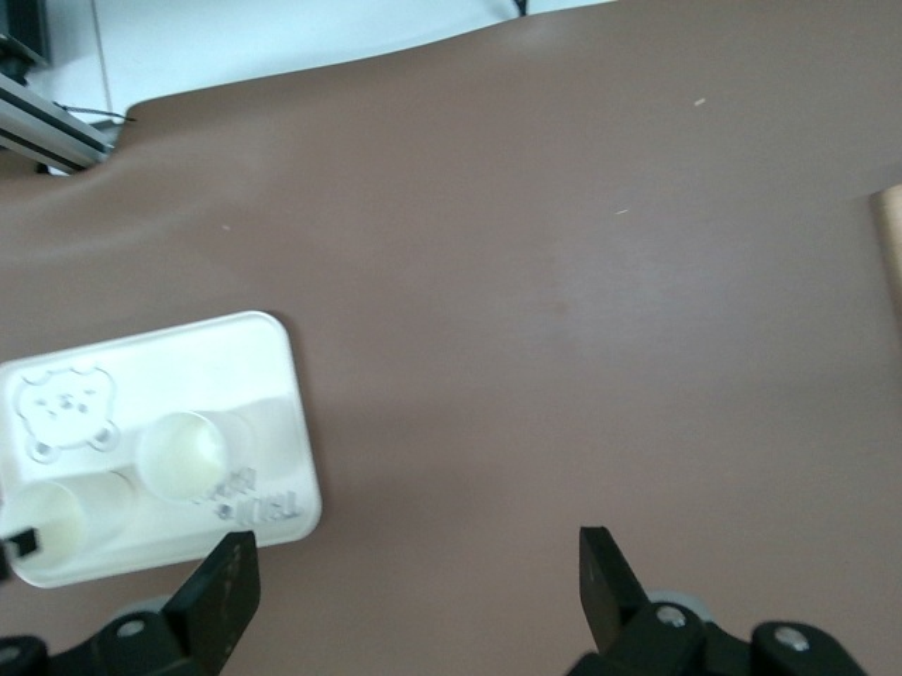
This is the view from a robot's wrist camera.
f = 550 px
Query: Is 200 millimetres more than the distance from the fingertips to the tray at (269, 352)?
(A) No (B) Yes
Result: A
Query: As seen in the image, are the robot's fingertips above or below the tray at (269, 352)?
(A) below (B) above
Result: A
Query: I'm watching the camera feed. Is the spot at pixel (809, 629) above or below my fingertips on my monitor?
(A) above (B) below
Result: B
